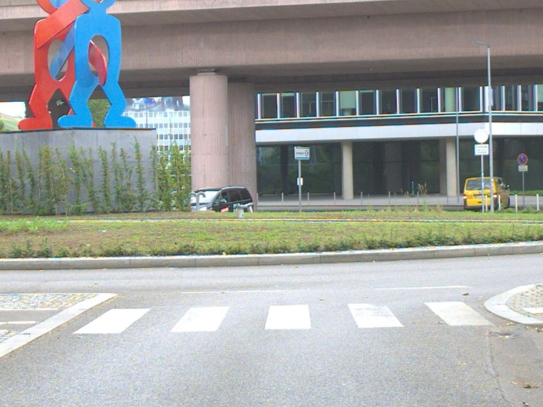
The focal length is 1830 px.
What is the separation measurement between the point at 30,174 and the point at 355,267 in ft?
64.6

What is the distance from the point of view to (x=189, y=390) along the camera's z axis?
1374 cm

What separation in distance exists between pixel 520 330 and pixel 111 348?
15.1 ft

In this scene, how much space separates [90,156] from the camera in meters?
49.2

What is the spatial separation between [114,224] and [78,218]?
5.22 meters

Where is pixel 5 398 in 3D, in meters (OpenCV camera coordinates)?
(-1.94, 1.41, 13.23)

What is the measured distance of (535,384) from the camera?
14348mm

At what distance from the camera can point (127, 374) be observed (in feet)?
48.9

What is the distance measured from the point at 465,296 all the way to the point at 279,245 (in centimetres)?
1052

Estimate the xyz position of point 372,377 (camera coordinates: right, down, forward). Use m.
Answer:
(0.81, 1.39, 14.67)

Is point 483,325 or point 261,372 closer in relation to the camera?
point 261,372

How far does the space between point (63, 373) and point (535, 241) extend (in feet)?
81.8

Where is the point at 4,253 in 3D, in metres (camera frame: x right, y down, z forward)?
(-5.16, 0.95, 35.20)

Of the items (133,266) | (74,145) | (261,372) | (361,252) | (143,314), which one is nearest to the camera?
(261,372)

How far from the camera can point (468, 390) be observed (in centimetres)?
1381

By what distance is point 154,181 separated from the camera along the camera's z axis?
50.6 metres

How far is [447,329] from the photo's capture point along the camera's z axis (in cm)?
1928

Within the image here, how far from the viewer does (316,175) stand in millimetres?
78662

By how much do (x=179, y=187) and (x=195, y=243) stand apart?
584 inches

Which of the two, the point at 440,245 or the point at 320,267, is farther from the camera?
the point at 440,245

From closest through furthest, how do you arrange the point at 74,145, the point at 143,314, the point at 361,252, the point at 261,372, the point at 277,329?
the point at 261,372
the point at 277,329
the point at 143,314
the point at 361,252
the point at 74,145

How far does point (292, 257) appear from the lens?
1351 inches

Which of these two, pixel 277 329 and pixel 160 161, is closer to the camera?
pixel 277 329
